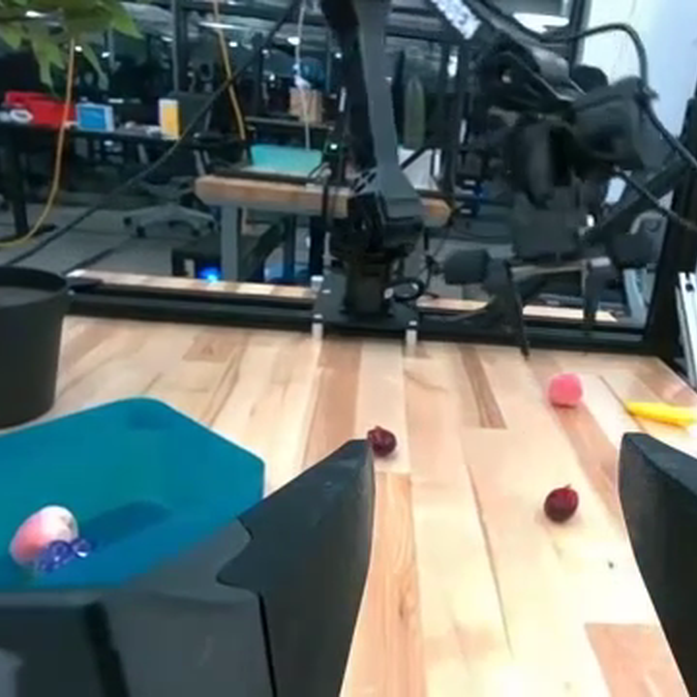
Prompt: Does the TCP fall short of the pink ball at [49, 525] after 31 cm along its heading? Return JSON.
Response: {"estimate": false}

Prompt: Does pointing the jaws straight at the pink ball at [49, 525] require an upward or a downward shift in the gripper camera image? Return JSON.
Response: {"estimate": "down"}

Prompt: Left or right of the claw is the pink ball at [49, 525]? Return JSON.
Response: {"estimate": "left"}

